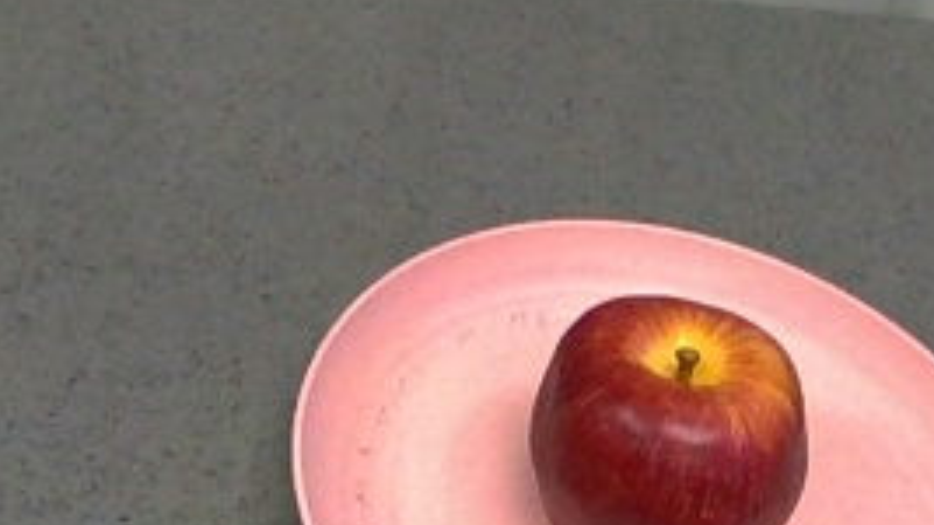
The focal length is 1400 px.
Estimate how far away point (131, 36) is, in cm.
67.0
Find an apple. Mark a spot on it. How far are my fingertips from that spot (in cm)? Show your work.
Where the fingertips would meet: pixel (412, 344), depth ≈ 10.2 cm
Apple: pixel (666, 421), depth ≈ 37.1 cm
Ahead = object depth − fingertip depth = 37.1 − 10.2 = 26.9 cm
Right of the fingertips ≈ 9.5 cm
Down from the fingertips ≈ 7.0 cm
Straight-line distance = √(ahead² + right² + down²) = √(26.9² + 9.5² + 7.0²) = 29.4 cm
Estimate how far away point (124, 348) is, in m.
0.49
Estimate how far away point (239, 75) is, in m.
0.64
